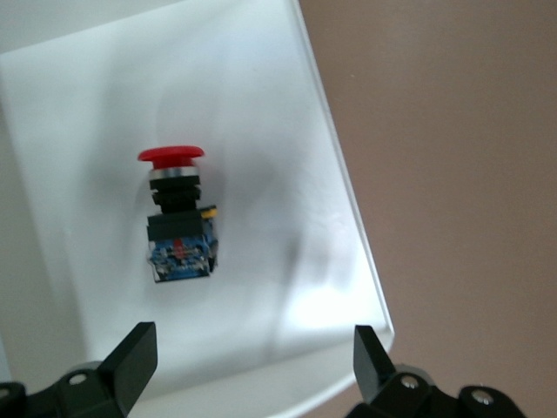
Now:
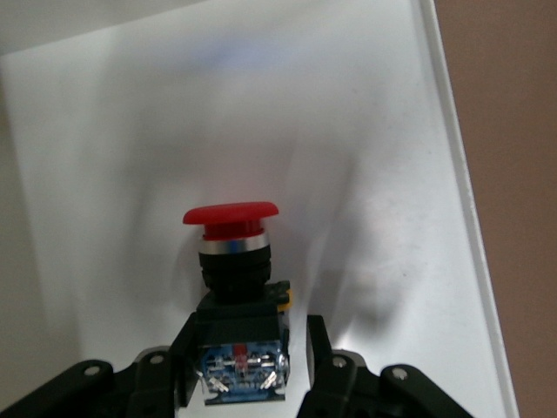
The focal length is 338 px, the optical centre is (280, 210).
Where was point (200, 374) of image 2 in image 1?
[151, 261]
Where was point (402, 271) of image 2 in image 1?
[296, 191]
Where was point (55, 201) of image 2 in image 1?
[36, 163]
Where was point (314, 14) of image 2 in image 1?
[223, 18]
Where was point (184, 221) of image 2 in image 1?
[139, 159]
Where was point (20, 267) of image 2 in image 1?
[10, 216]
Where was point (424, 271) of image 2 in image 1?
[311, 190]
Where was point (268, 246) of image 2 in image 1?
[197, 176]
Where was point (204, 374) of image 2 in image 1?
[153, 261]
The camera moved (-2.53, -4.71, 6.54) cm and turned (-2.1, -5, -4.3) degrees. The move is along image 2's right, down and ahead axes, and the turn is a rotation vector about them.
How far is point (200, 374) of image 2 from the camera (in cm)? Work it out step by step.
Same point in image 1: (151, 261)
Lens distortion: small
Corrected for the turn = (151, 261) rotated by (2.1, 5, 4.3) degrees = (181, 239)
Parallax in y = 239 - 374 = -135 px
Pixels from centre = 239 - 210 = 29 px
Depth = (focal length * move down - pixels from centre * move ahead) / parallax = (338 * (-4.71) - 29 * 6.54) / (-135) = (-1591.98 - 189.66) / (-135) = -1781.64 / (-135) = 13.2 cm
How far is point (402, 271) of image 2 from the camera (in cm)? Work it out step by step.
Same point in image 1: (296, 191)
Lens distortion: small
Corrected for the turn = (296, 191) rotated by (2.1, 5, 4.3) degrees = (328, 181)
Parallax in y = 181 - 271 = -90 px
Pixels from centre = 181 - 210 = -29 px
Depth = (focal length * move down - pixels from centre * move ahead) / parallax = (338 * (-4.71) - (-29) * 6.54) / (-90) = (-1591.98 - (-189.66)) / (-90) = -1402.32 / (-90) = 15.6 cm
